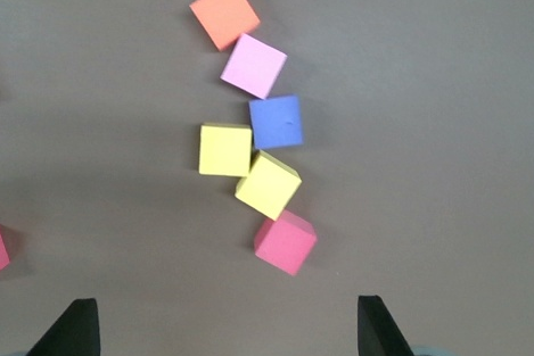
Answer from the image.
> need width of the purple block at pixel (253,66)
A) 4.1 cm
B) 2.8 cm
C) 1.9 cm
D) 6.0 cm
D)
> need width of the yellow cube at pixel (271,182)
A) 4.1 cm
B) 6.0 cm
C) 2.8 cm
B)
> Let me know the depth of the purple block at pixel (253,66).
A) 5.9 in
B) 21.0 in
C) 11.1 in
B)
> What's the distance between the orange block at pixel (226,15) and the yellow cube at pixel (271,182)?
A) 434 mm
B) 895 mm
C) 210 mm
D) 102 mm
C)
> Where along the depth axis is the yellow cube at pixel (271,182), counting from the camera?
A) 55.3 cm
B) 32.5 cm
A)
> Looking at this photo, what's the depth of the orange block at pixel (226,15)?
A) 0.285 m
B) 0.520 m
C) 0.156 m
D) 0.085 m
B)
